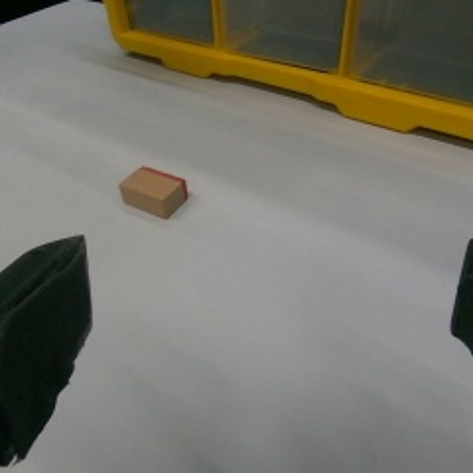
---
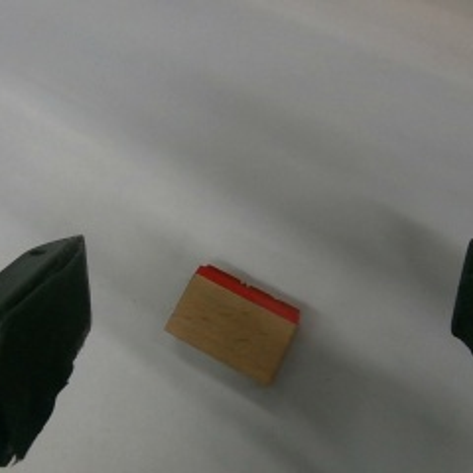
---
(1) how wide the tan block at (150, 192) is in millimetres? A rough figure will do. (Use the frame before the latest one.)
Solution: ~27 millimeters
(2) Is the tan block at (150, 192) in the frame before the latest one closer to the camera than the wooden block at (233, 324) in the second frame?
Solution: no
